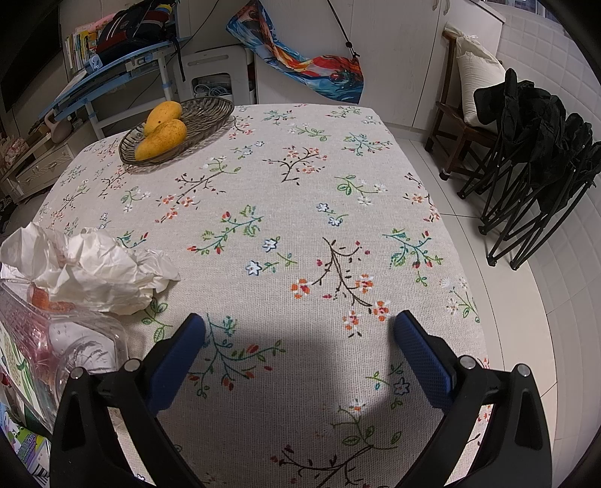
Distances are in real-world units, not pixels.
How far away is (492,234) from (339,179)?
93.3cm

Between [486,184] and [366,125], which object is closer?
[366,125]

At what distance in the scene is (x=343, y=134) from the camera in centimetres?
21.2

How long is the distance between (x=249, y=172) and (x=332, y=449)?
0.192m

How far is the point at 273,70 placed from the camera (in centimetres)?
75.8

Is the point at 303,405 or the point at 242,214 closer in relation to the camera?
the point at 303,405

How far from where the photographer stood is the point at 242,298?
118 millimetres

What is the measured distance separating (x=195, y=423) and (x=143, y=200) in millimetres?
174

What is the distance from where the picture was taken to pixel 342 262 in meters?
0.130

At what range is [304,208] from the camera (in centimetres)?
15.4

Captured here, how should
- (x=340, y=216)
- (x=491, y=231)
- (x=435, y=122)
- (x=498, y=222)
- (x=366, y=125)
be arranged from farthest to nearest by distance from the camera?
1. (x=435, y=122)
2. (x=491, y=231)
3. (x=498, y=222)
4. (x=366, y=125)
5. (x=340, y=216)

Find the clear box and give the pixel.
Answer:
[56,344]

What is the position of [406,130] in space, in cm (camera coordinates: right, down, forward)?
(56.1, -64.2, 100.8)

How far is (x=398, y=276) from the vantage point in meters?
0.124

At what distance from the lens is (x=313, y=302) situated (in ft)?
0.383

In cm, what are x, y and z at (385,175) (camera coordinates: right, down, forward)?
(7.1, -6.3, 17.5)

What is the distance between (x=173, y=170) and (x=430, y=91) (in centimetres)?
119.8

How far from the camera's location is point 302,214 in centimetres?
15.1
